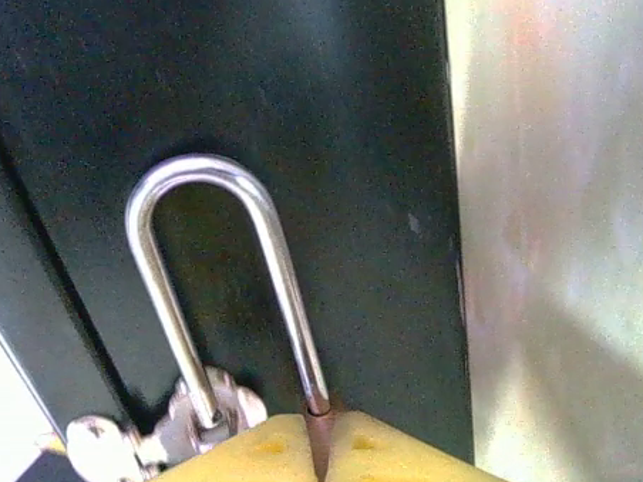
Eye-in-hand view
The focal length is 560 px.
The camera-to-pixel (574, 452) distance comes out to 9 cm.
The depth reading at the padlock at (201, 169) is 8 cm.
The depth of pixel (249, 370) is 11 cm.
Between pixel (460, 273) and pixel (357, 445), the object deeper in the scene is pixel (460, 273).
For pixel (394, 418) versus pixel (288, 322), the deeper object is pixel (394, 418).
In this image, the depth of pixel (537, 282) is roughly 8 cm.
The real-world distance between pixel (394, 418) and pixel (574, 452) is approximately 4 cm.
